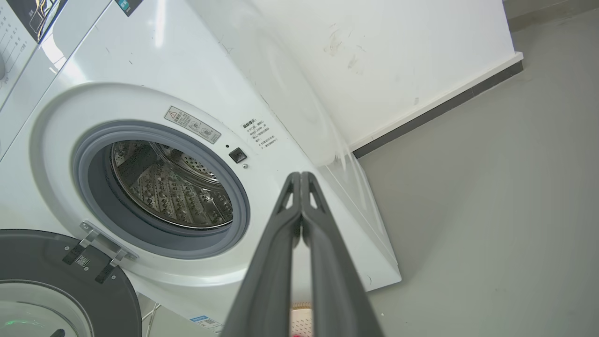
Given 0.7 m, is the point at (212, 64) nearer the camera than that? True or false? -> true
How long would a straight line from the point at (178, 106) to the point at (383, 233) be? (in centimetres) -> approximately 55.9 cm
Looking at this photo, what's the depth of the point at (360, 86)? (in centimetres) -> approximately 89.5 cm
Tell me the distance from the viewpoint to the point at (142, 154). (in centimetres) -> approximately 74.5 cm
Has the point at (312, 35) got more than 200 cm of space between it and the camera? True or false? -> false
